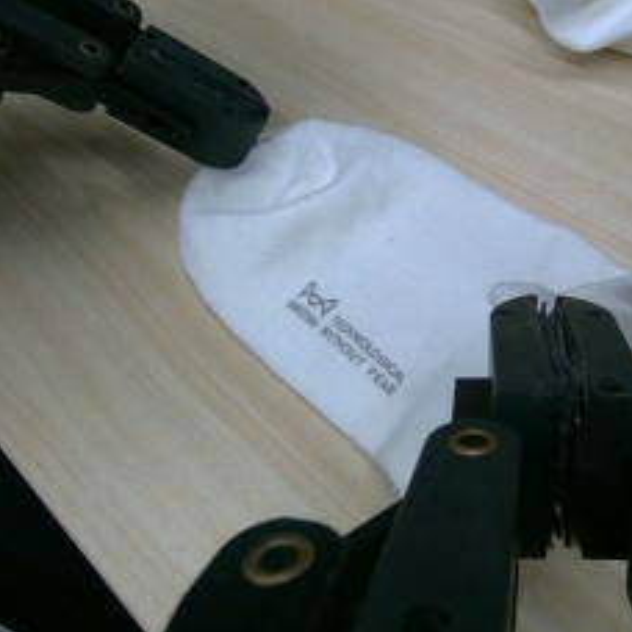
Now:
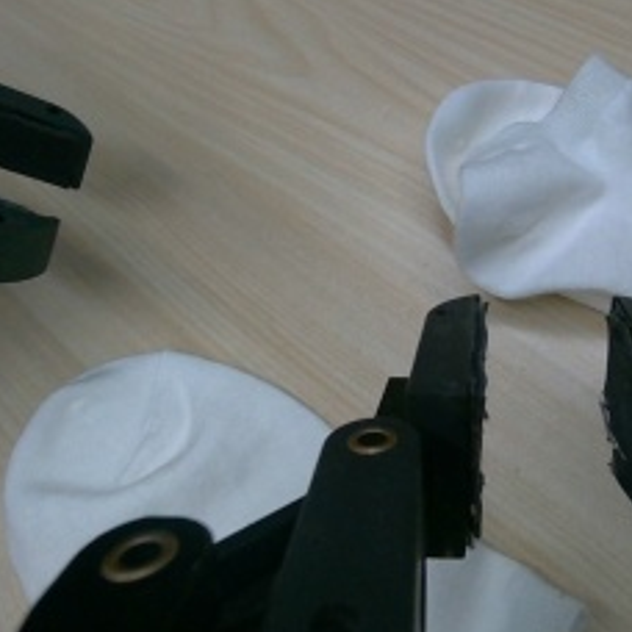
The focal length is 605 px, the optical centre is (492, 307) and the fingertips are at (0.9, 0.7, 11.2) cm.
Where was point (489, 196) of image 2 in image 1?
out of view
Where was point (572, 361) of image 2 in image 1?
out of view
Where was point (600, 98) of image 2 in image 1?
out of view
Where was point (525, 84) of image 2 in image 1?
out of view
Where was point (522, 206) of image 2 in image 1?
out of view
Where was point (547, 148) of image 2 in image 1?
out of view
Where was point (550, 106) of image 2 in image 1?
out of view
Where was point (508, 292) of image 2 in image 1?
[586, 45]
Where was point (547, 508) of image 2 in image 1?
out of view
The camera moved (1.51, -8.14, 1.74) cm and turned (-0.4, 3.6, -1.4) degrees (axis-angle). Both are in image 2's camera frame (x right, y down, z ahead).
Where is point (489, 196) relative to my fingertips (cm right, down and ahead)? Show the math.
Same point in image 1: out of view, so can't triangulate
Estimated depth ≈ 17.2 cm
Right of the camera = (x − centre x) × depth / focal length = (489 − 492) × 17.2 / 605 = -0.1 cm
Down from the camera = (y − centre y) × depth / focal length = (196 − 307) × 17.2 / 605 = -3.2 cm
Offset = (right, down, depth) − fingertips = (-0.1, -3.2, 17.2) − (0.9, 0.7, 11.2) = (-1.0, -3.9, 6.0) cm
If I closed now, would that point be between the fingertips? no
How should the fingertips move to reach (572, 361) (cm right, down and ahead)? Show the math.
Same point in image 1: out of view, so can't triangulate
Estimated depth ≈ 17.9 cm
Right of the camera = (x − centre x) × depth / focal length = (572 − 492) × 17.9 / 605 = 2.4 cm
Down from the camera = (y − centre y) × depth / focal length = (361 − 307) × 17.9 / 605 = 1.6 cm
Offset = (right, down, depth) − fingertips = (2.4, 1.6, 17.9) − (0.9, 0.7, 11.2) = (1.5, 0.9, 6.7) cm
If I closed now, would that point be between the fingertips? no
